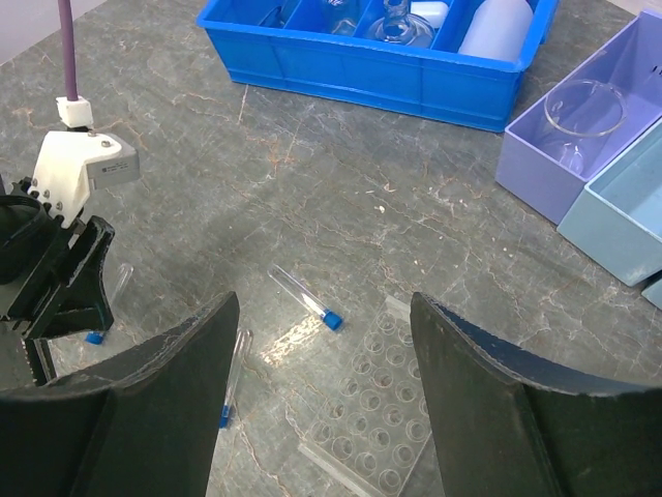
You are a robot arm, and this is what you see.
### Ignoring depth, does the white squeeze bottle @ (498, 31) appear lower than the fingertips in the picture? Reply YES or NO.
NO

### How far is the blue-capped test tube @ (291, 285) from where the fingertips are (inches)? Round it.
about 9 inches

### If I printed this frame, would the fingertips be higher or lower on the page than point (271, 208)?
lower

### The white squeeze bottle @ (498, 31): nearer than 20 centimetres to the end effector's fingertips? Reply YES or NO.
NO

